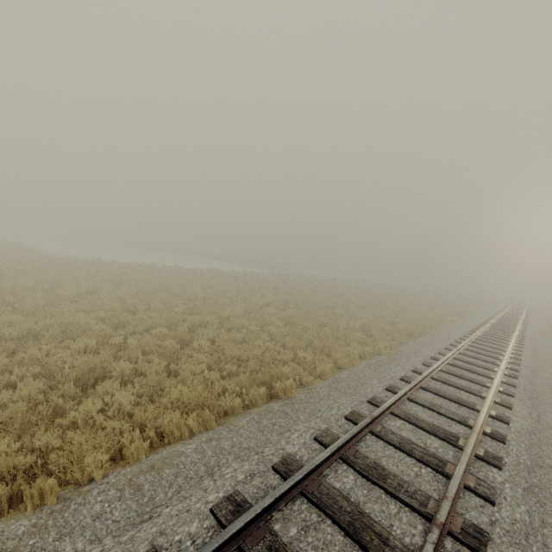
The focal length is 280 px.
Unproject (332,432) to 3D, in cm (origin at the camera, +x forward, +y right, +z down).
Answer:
(512, 105, 290)

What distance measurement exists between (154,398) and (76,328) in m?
4.62

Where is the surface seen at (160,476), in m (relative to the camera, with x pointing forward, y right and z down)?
(3.91, -1.63, 2.84)

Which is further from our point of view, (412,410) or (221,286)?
(221,286)

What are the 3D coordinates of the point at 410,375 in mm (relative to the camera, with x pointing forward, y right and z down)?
(8516, 4138, 3074)

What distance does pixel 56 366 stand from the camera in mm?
7250

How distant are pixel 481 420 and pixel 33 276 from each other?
810 inches

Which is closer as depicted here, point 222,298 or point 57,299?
point 57,299

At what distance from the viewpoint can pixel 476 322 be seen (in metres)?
21.0

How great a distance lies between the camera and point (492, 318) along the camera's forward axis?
77.6 ft

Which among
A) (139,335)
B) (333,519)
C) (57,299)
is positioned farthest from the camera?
(57,299)

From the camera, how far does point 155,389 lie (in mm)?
6219

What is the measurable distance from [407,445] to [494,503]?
131 cm

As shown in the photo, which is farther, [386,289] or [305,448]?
[386,289]

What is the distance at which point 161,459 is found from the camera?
167 inches

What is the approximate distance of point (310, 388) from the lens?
23.5 feet

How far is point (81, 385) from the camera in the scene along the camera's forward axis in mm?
6031

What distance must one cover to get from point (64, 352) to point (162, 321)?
4.11 m

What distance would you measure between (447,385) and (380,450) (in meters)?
4.61

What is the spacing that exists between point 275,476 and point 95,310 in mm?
10592

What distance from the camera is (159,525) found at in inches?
123

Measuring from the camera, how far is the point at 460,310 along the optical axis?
2684 centimetres

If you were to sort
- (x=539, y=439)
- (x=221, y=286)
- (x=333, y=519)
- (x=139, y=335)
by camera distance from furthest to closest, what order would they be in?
1. (x=221, y=286)
2. (x=139, y=335)
3. (x=539, y=439)
4. (x=333, y=519)
